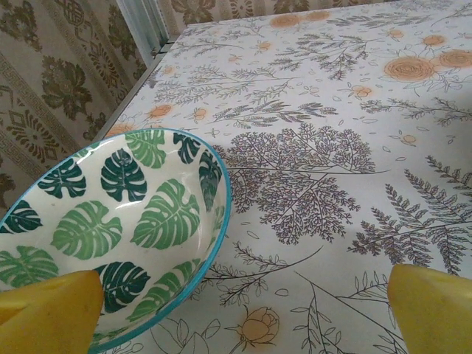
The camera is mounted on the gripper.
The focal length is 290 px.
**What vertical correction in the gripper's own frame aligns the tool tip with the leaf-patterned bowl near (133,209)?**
Down: 3.0 cm

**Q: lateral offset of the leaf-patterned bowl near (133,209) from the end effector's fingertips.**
Left: 7.1 cm

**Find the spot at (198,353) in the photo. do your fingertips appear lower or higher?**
Higher

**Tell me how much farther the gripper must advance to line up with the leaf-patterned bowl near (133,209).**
9.1 cm

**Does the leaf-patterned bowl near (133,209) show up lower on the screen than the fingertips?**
No

